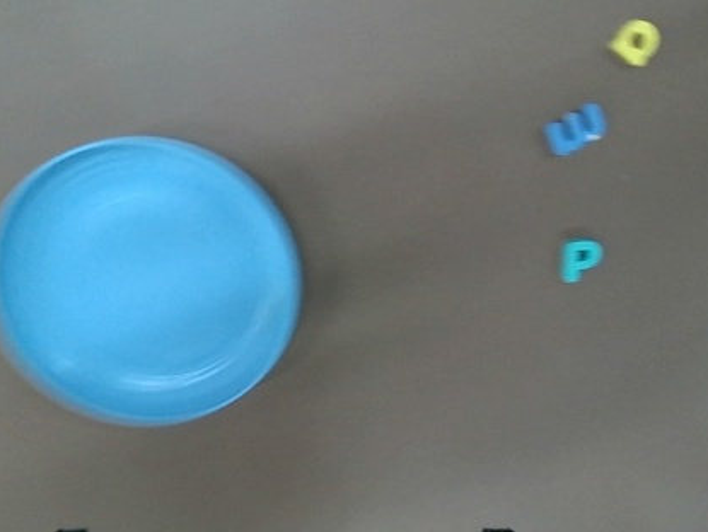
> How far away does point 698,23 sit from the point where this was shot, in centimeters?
Roughly 45.4 centimeters from the viewpoint.
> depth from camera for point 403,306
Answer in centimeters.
Roughly 48.3 centimeters from the viewpoint.
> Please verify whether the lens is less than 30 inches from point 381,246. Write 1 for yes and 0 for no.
1
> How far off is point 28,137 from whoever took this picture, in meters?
Point 28,137 sits about 0.411 meters away.
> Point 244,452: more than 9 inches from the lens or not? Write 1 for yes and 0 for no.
1
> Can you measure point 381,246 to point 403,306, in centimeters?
About 4.9 centimeters.
